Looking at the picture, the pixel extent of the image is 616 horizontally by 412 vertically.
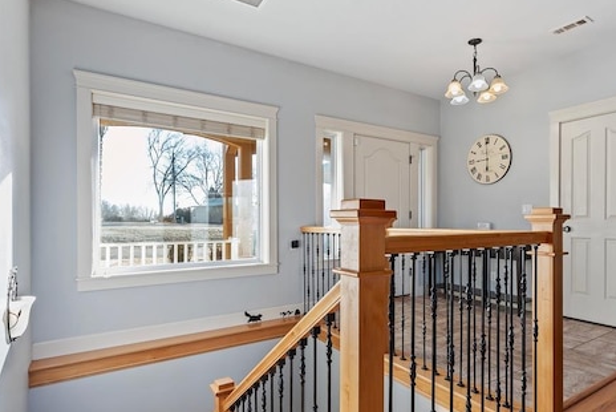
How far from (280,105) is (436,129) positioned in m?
2.32

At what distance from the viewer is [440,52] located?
378 centimetres

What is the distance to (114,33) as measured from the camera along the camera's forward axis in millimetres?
3372

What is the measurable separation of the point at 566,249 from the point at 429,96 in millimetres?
2562

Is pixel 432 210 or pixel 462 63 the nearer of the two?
pixel 462 63

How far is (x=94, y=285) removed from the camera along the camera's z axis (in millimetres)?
3254

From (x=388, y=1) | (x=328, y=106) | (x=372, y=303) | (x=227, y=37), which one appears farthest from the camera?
(x=328, y=106)

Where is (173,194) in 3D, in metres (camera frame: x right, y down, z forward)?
(-1.21, -0.10, 3.66)

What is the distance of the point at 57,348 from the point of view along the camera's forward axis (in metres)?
3.14

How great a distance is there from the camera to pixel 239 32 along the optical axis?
359 cm

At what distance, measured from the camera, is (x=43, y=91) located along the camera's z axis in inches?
123

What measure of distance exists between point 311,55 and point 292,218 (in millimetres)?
1689

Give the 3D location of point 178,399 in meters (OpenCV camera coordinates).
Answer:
(-1.10, 1.67, 3.42)

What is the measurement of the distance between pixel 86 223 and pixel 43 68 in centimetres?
120

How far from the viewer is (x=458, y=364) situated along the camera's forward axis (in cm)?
268

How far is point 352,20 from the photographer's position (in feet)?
10.7

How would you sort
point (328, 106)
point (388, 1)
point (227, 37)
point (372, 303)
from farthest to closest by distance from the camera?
point (328, 106)
point (227, 37)
point (388, 1)
point (372, 303)

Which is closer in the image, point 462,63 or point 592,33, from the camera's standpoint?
point 592,33

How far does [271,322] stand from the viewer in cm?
391

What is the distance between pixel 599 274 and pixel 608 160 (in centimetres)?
109

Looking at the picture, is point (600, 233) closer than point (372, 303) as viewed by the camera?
No

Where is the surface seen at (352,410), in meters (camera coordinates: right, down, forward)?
(0.14, 0.64, 1.18)

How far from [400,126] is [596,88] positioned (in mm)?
2131
